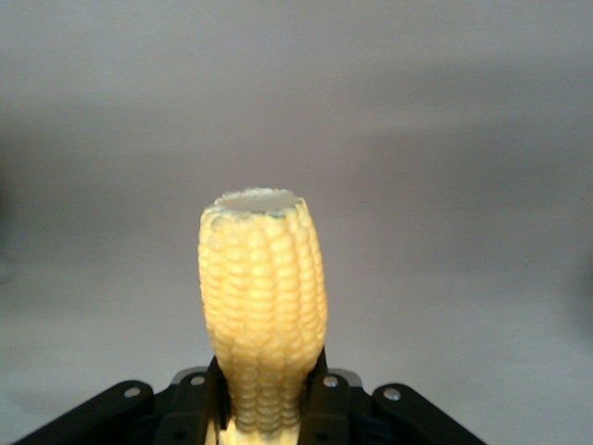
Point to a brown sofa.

no brown sofa in view

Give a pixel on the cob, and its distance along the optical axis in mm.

(264, 297), 103 millimeters

